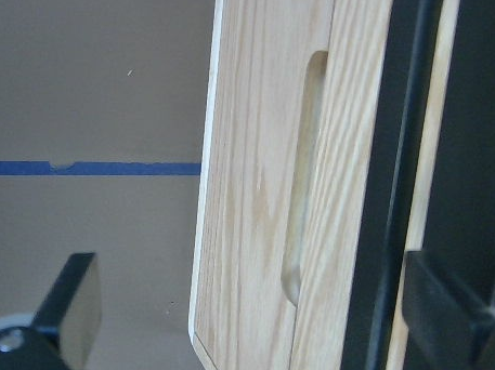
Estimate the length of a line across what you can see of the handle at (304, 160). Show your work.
True size ≈ 12.3 cm
Opposite edges: (288, 300), (318, 51)
Size in the image = sqrt((318 - 288)^2 + (300 - 51)^2) = 251 px
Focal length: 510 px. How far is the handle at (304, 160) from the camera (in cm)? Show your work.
Depth = focal length * true size / size in the image = 510 * 12.3 / 251 = 25.0 cm
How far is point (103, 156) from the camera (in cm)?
36.5
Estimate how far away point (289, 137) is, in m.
0.257
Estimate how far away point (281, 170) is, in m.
0.266
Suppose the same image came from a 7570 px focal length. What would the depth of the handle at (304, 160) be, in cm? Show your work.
Depth = focal length * true size / size in the image = 7570 * 12.3 / 251 = 371.0 cm
